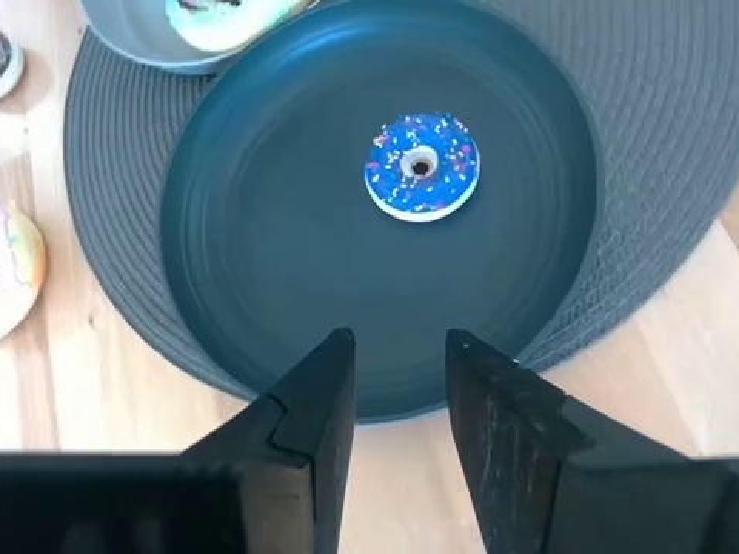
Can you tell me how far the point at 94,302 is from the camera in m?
0.272

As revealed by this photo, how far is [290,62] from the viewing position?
25.3 centimetres

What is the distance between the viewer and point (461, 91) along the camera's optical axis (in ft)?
0.765

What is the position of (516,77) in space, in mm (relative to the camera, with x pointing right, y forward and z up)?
(64, 220, 88)

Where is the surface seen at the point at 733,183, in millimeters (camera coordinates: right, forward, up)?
(145, 201, 37)

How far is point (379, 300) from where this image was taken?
0.731ft

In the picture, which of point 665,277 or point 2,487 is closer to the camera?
point 2,487

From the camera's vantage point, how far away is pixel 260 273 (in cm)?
24.2

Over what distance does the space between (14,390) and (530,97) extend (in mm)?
309

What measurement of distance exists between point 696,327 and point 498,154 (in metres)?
0.105

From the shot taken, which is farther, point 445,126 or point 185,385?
point 185,385

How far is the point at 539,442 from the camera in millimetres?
64

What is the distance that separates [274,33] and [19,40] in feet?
0.737

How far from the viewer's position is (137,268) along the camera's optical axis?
0.268 meters

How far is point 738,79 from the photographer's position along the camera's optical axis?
0.687ft

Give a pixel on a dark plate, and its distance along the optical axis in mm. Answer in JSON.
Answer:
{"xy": [267, 200], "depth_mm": 251}

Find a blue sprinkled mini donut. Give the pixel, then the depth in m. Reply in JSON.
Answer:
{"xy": [422, 165], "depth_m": 0.215}

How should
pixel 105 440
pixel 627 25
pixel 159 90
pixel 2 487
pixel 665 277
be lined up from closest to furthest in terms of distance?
pixel 2 487 < pixel 665 277 < pixel 627 25 < pixel 105 440 < pixel 159 90

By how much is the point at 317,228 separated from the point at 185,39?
0.128 meters
